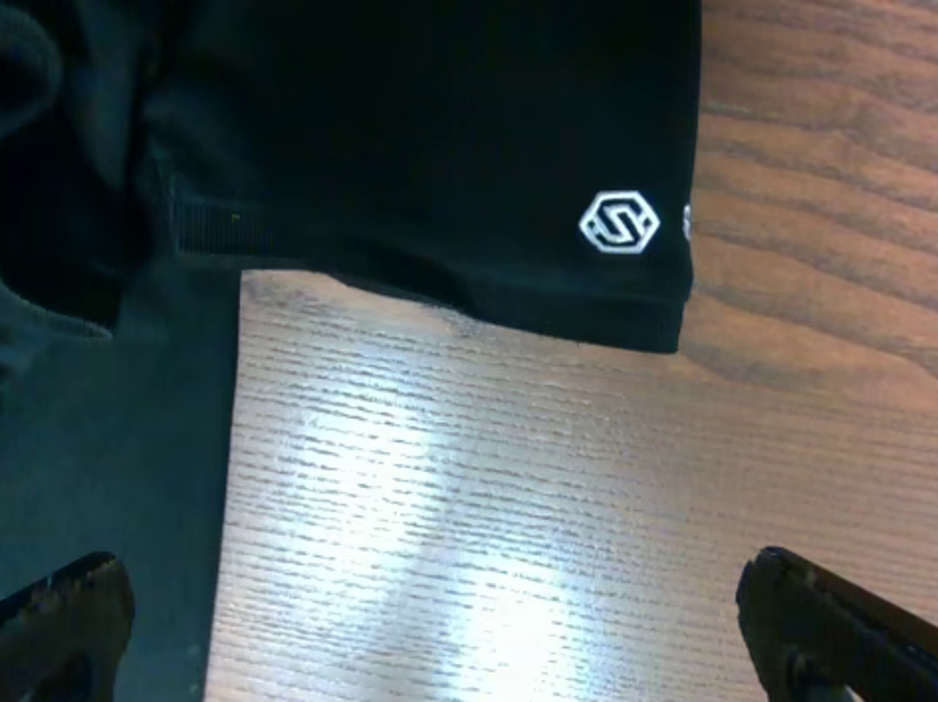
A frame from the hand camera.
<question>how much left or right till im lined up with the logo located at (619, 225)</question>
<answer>4.8 centimeters right</answer>
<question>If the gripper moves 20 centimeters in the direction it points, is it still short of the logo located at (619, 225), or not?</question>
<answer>no</answer>
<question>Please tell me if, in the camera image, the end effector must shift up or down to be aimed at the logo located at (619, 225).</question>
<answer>up</answer>
